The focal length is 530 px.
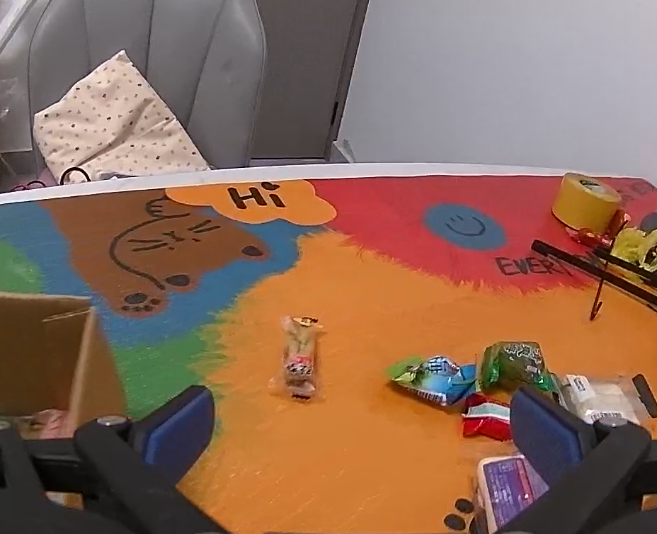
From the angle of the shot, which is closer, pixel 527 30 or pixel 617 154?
pixel 617 154

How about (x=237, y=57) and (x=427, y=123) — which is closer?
(x=237, y=57)

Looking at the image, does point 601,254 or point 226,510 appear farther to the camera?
point 601,254

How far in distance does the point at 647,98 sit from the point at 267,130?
1547 millimetres

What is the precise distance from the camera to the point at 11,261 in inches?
15.00

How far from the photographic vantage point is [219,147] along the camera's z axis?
39.30 inches

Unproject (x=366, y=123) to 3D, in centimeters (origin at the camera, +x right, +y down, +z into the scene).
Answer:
(14.2, -55.4, 198.6)

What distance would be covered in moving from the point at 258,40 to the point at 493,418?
83.6cm

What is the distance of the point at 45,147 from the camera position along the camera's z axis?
0.838m

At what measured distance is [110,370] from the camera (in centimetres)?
23.8

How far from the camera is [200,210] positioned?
48.8 centimetres

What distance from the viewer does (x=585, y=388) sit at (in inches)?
13.24

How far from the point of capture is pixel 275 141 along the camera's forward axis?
2.167 meters

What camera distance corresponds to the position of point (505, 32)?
4.048 feet

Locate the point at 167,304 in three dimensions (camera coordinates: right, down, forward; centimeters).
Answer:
(-12.0, 2.8, 37.9)

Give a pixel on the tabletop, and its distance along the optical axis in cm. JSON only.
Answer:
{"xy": [369, 453], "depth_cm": 30.6}

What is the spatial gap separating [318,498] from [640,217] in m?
0.661

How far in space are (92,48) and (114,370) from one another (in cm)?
87.6
